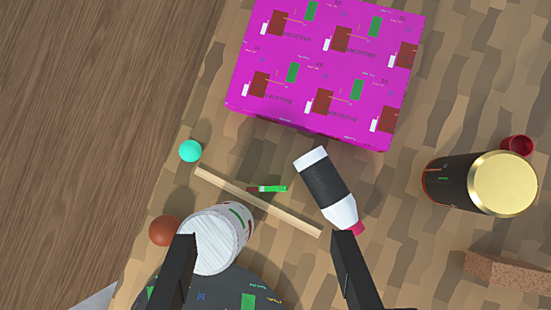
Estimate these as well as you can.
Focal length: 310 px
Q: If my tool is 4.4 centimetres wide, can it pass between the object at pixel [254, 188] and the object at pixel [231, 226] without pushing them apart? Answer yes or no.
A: no
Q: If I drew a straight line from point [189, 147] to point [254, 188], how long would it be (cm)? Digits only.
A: 10.5
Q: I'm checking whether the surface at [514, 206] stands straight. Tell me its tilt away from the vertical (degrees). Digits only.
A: 90
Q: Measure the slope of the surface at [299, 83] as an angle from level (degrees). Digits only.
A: 0
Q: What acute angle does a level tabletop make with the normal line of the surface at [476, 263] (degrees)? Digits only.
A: 0
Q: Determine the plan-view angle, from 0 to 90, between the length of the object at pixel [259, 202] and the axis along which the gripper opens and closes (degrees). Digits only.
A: 28
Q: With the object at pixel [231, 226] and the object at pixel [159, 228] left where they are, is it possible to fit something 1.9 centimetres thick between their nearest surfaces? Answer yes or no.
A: yes
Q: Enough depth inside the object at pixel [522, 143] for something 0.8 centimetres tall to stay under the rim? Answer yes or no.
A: yes
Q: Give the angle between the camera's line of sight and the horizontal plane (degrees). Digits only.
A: 84
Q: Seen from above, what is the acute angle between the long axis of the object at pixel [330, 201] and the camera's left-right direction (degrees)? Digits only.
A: 60
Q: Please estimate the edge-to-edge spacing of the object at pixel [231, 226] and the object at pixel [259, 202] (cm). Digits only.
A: 0.6
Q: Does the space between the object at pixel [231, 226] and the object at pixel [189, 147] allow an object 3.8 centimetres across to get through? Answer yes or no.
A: yes
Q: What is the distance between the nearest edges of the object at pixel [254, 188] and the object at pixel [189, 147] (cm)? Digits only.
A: 8.1
